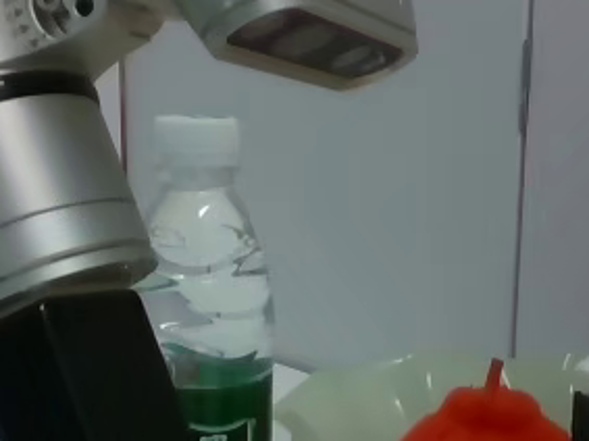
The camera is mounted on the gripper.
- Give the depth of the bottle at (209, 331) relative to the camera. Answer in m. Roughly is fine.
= 0.46
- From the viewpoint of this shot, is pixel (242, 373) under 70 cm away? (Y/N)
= Y.
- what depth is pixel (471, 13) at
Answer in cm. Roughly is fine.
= 69
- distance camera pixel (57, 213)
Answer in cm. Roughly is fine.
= 25
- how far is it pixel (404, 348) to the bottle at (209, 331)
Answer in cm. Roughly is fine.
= 31
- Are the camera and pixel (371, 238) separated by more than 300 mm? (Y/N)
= Y.
